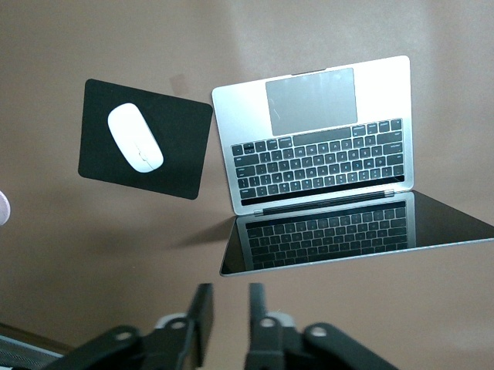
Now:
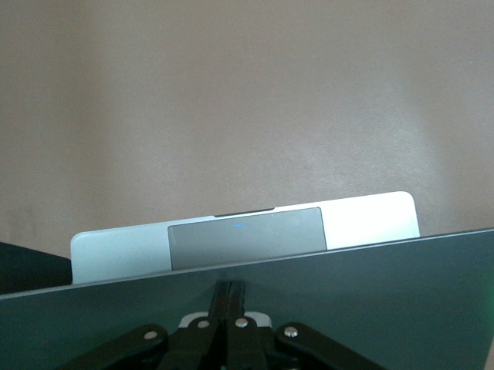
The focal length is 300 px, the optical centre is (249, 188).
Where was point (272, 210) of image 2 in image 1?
[324, 70]
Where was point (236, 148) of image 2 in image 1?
[302, 31]
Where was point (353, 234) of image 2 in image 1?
[370, 83]
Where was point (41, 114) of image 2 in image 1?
[179, 13]
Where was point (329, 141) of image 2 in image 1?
[361, 23]
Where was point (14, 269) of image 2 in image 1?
[180, 111]
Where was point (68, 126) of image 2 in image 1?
[197, 21]
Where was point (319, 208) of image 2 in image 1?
[352, 68]
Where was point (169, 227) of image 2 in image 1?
[266, 83]
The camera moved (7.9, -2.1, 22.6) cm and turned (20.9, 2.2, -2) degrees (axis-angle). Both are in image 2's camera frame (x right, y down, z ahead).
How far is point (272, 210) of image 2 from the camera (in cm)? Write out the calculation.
Same point in image 1: (324, 70)
Lens distortion: small
Without the rotation = (324, 70) rotated by (-20.9, -2.2, 2) degrees = (309, 188)
Shift in x = 309 - 272 = 37 px
Pixels from centre = 309 - 249 = 60 px
Depth = (focal length * move right - pixels from centre * move ahead) / shift = (300 * 7.9 - 60 * 22.6) / 37 = (2370 - 1356) / 37 = 1014 / 37 = 27.4 cm
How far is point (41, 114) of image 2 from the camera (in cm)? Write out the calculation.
Same point in image 1: (179, 13)
Lens distortion: small
Without the rotation = (179, 13) rotated by (-20.9, -2.2, 2) degrees = (180, 136)
Shift in x = 180 - 41 = 139 px
Pixels from centre = 180 - 249 = -69 px
Depth = (focal length * move right - pixels from centre * move ahead) / shift = (300 * 7.9 - (-69) * 22.6) / 139 = (2370 - (-1559.4)) / 139 = 3929.4 / 139 = 28.3 cm
